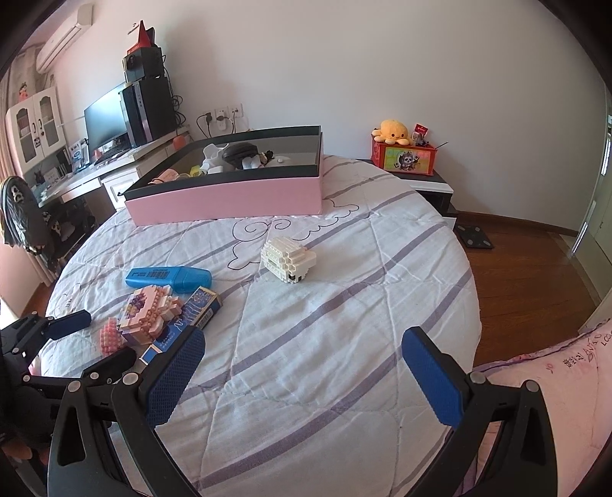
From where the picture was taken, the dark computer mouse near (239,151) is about ten inches away.
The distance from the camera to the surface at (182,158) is sixteen inches.
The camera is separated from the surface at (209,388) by five inches.
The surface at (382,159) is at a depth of forty-two inches.
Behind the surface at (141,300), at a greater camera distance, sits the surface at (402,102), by thirty-three inches.
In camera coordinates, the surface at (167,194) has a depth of ten inches.
